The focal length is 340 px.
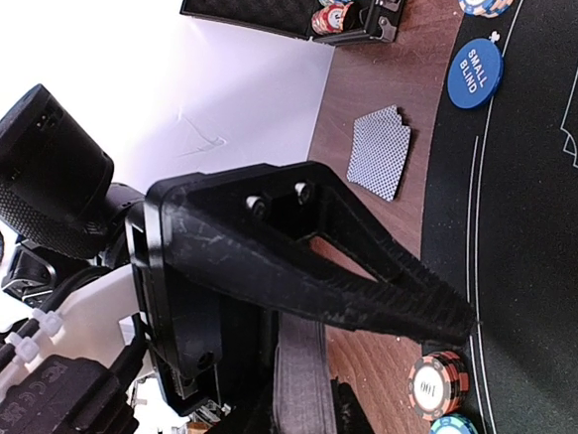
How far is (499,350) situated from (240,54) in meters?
0.517

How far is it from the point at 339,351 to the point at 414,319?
0.269m

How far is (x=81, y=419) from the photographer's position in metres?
0.065

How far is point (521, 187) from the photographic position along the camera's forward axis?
142 mm

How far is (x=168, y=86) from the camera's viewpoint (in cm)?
49.5

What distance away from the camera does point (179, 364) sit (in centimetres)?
9.5

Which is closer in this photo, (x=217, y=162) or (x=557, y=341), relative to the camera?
(x=557, y=341)

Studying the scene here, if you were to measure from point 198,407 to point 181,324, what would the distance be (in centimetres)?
4.3

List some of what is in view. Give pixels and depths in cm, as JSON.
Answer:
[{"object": "red-and-black striped chip", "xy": [438, 383], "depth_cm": 16.1}]

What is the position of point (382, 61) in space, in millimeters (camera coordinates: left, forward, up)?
(-94, 309, 159)

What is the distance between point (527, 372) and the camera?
0.119 metres

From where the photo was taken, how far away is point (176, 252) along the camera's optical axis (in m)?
0.085

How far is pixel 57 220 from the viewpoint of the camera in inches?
4.99

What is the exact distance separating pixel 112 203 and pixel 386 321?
0.142m

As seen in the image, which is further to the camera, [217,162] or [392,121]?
[217,162]

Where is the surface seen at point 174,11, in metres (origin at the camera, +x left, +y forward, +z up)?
(0.184, 0.446, 0.324)

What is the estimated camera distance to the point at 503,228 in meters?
0.152
